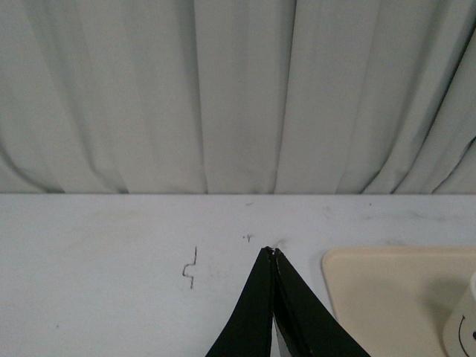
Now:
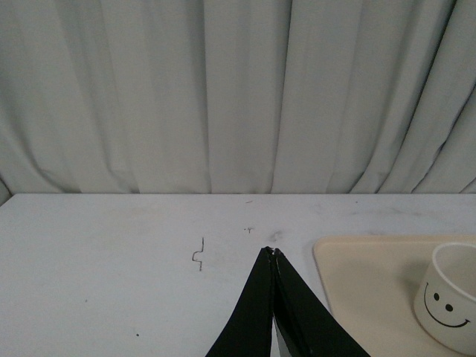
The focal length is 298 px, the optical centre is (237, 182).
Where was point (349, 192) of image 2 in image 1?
[363, 192]
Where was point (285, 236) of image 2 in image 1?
[289, 246]
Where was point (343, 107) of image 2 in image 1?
[358, 97]
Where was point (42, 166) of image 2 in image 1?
[18, 164]
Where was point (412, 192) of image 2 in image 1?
[433, 192]
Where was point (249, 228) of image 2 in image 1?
[249, 236]
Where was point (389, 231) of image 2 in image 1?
[408, 240]
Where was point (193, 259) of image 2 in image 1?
[184, 273]
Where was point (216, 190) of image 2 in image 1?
[213, 190]
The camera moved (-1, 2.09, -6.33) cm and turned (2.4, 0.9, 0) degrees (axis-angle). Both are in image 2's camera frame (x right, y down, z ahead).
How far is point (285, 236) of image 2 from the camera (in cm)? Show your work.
Same point in image 1: (289, 246)
Lens distortion: small
Corrected for the turn = (289, 246) rotated by (-2.4, -0.9, 0) degrees = (285, 259)
Parallax in y = 259 − 236 = 23 px
Pixels from centre = 259 − 182 = 77 px
Depth = (focal length × move down − pixels from centre × move ahead) ÷ parallax = (298 × 2.09 − 77 × (-6.33)) ÷ 23 = (622.82 − (-487.41)) ÷ 23 = 1110.23 ÷ 23 = 48.3 cm
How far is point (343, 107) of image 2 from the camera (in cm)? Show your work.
Same point in image 1: (358, 97)
Lens distortion: small
Corrected for the turn = (358, 97) rotated by (-2.4, -0.9, 0) degrees = (351, 111)
Parallax in x = 351 − 343 = 8 px, too small to triangulate
Depth ≈ 47.0 cm
